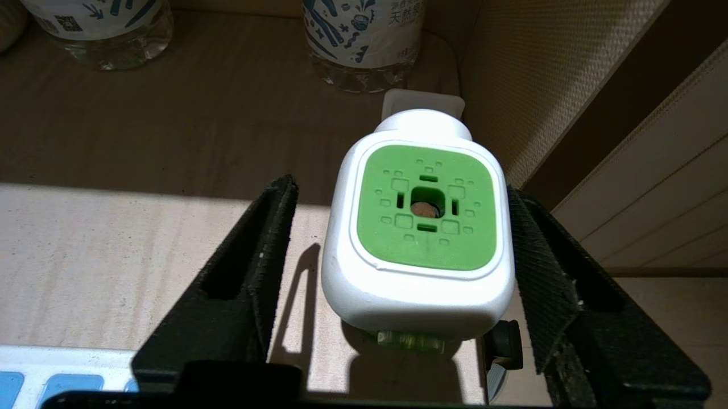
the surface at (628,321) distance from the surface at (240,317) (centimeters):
7.6
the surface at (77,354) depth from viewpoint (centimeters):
15.6
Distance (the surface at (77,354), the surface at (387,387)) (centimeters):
13.3
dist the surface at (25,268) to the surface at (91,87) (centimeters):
11.9
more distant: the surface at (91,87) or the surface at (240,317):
surface at (91,87)
